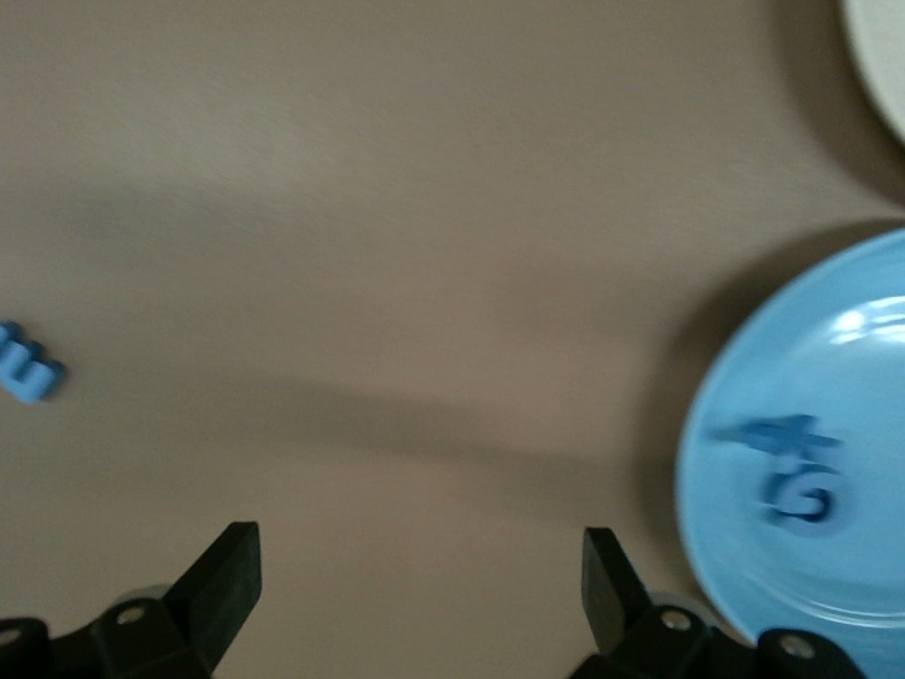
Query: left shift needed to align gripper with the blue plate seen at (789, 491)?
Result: nope
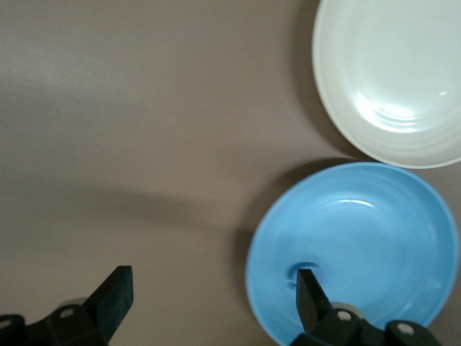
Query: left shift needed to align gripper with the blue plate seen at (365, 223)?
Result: nope
